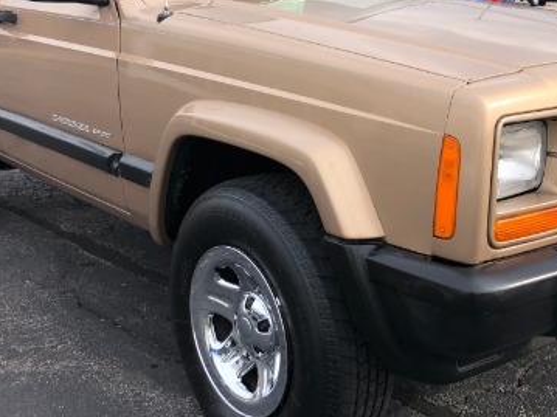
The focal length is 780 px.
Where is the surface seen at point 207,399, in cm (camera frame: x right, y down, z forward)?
(-23, 63, 266)

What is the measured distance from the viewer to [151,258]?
14.0ft

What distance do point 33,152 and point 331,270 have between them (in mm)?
2015

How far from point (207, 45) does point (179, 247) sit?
2.17ft

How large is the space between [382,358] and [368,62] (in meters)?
0.80

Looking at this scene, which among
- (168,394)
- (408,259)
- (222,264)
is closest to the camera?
(408,259)

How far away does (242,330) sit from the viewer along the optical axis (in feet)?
8.14

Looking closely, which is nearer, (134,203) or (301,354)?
(301,354)

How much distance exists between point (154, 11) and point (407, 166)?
1.30 meters

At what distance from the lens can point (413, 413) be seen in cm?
278

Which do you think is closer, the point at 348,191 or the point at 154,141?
the point at 348,191

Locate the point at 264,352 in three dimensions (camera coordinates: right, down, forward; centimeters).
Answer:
(-4, 44, 243)

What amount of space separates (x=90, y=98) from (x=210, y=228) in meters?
0.98

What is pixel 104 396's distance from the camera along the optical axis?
2.93 metres

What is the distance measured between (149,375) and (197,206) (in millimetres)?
890

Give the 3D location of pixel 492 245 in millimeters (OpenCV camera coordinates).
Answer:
(526, 92, 1898)

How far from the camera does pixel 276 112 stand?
227 centimetres

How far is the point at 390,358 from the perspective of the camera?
2080 mm

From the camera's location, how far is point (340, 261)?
203 cm

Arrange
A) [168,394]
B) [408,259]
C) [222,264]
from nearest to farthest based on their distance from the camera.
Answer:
1. [408,259]
2. [222,264]
3. [168,394]

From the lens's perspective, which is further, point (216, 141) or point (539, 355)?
point (539, 355)

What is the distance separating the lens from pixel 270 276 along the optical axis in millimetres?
2240

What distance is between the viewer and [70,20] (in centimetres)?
314
